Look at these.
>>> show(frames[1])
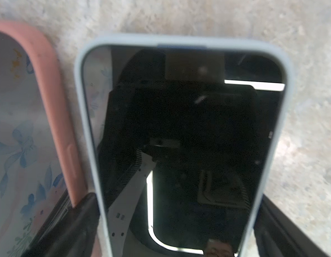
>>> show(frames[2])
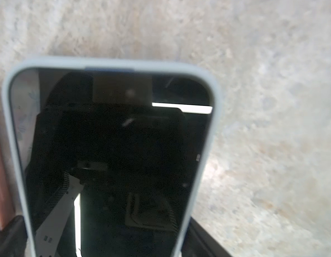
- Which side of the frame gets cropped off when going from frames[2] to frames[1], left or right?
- Right
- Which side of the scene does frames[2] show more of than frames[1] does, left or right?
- Right
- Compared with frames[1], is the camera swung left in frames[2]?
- No
